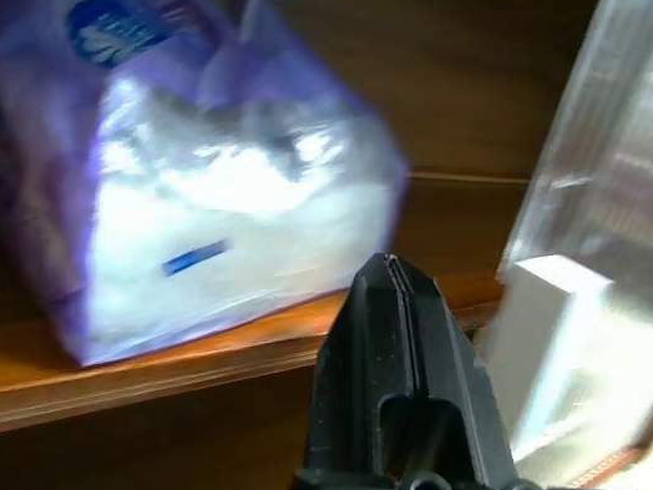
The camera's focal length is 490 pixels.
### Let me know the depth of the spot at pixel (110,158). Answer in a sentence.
The distance from the camera to the spot at pixel (110,158) is 11.8 centimeters.

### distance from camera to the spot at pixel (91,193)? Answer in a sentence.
The z-distance from the camera to the spot at pixel (91,193) is 12.2 centimeters.

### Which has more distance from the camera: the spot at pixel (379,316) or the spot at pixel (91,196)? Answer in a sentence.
Of the two, the spot at pixel (91,196) and the spot at pixel (379,316), the farther is the spot at pixel (91,196).

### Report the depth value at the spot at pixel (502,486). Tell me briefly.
The spot at pixel (502,486) sits 6.1 centimeters from the camera.

